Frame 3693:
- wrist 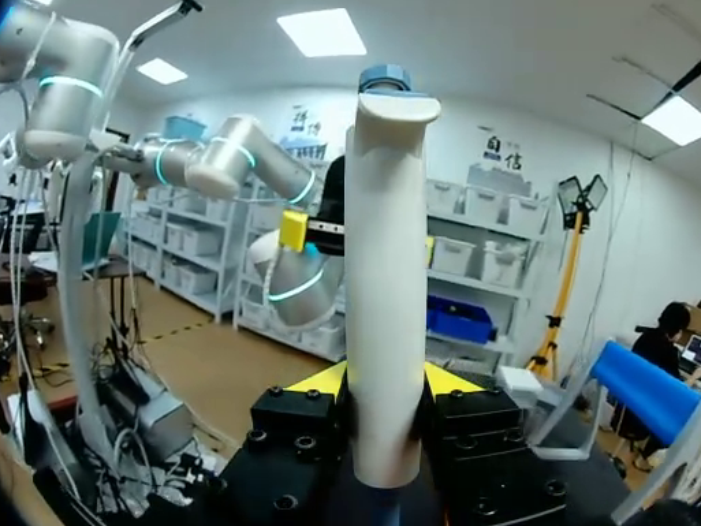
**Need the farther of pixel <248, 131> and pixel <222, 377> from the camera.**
Pixel <222, 377>

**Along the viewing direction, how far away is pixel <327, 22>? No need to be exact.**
1.6 meters

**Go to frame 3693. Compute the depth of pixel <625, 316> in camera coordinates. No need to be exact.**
1.8 meters

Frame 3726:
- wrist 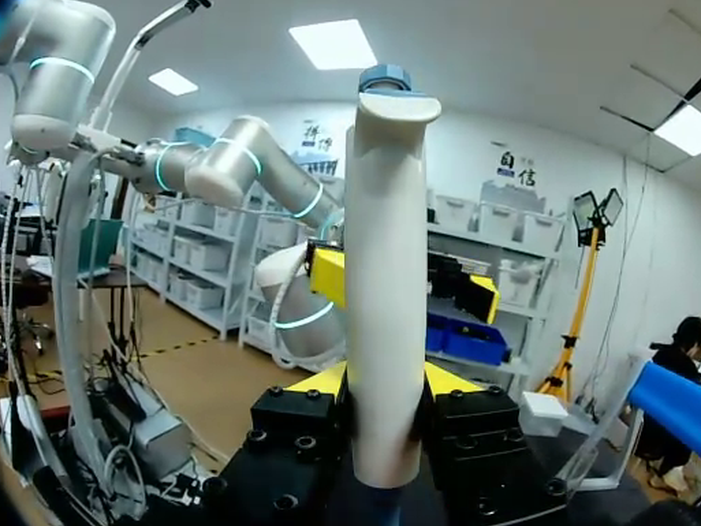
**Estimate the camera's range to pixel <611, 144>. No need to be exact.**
1.7 meters

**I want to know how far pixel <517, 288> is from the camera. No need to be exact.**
1.7 meters

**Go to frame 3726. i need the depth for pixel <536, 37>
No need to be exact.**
1.1 meters

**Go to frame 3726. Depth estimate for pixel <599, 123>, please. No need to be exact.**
1.5 meters

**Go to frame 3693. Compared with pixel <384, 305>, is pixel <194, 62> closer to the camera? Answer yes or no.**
No

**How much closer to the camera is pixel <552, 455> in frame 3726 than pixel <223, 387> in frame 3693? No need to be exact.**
1.2 meters

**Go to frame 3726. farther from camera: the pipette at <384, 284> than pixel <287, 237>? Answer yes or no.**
No

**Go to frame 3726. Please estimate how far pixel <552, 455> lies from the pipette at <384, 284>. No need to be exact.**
0.6 meters

